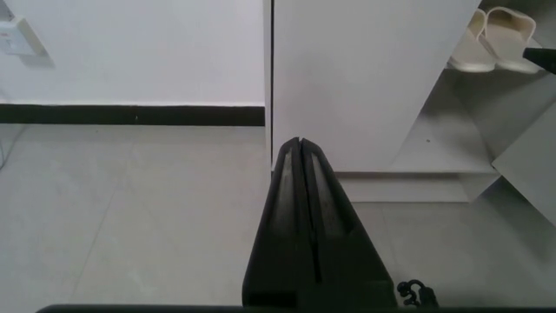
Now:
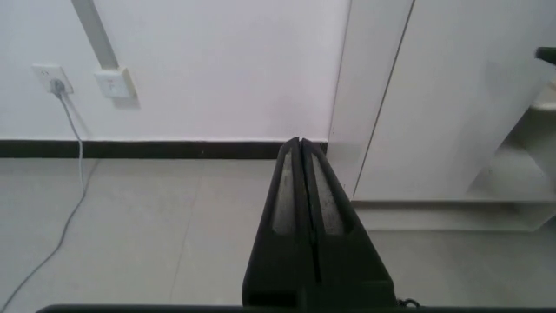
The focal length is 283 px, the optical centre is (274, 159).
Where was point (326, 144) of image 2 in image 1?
[262, 108]
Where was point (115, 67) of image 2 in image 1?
[9, 17]
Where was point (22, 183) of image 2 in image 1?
out of view
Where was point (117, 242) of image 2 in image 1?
[34, 210]
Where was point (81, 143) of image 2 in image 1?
out of view
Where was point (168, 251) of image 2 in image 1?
[85, 220]
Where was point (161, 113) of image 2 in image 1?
[78, 74]
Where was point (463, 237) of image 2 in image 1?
[397, 208]
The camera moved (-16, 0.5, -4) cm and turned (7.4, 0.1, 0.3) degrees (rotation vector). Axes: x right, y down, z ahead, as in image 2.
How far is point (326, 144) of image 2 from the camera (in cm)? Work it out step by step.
Match in image 1: (262, 108)
Lens distortion: small
Corrected for the turn = (262, 108) rotated by (-7.4, -0.1, -0.3) degrees = (262, 145)
Disparity in x = 262 - 326 = -64 px
Pixels from centre = 262 - 274 = -12 px
Depth = (focal length × move right - pixels from centre × move ahead) / disparity = (283 × (-16) - (-12) × (-4)) / (-64) = (-4528 - 48) / (-64) = -4576 / (-64) = 71.5 cm
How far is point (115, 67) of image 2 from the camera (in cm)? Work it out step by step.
Match in image 1: (9, 17)
Lens distortion: small
Corrected for the turn = (9, 17) rotated by (-7.4, -0.1, -0.3) degrees = (22, 61)
Disparity in x = 22 - 115 = -93 px
Pixels from centre = 22 - 274 = -252 px
Depth = (focal length × move right - pixels from centre × move ahead) / disparity = (283 × (-16) - (-252) × (-4)) / (-93) = (-4528 - 1008) / (-93) = -5536 / (-93) = 59.5 cm
